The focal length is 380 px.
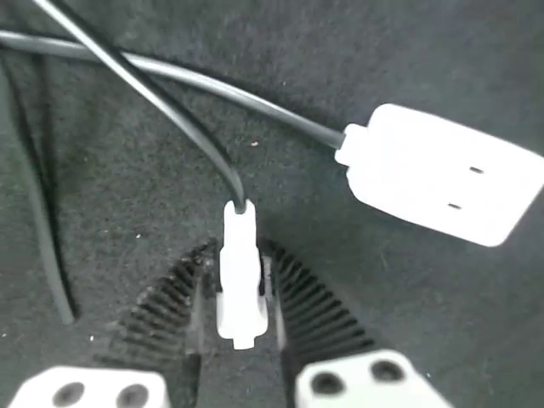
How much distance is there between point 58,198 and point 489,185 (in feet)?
0.452

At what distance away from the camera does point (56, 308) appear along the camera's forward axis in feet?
0.495

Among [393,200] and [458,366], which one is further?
[458,366]

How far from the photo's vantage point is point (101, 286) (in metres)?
0.147

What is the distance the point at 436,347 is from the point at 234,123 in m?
0.123

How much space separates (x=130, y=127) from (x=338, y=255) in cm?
8.4

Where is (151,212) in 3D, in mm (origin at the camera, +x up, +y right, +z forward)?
(-5, -40, 134)

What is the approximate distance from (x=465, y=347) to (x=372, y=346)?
0.324 ft

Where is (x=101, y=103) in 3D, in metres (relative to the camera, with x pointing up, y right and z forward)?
(0.029, -0.051, 0.119)

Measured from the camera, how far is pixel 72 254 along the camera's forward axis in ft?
0.463

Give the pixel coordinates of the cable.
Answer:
(188,78)

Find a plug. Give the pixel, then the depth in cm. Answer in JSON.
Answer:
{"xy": [240, 272], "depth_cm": 11.5}

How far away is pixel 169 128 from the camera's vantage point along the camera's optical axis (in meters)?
0.122

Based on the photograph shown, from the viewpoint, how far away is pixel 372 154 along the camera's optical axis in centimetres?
11.3

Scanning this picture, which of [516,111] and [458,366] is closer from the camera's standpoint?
[516,111]

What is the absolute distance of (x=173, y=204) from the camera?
0.133m

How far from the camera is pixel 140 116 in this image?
12.0 centimetres

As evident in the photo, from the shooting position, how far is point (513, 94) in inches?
4.65

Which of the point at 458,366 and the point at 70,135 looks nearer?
the point at 70,135
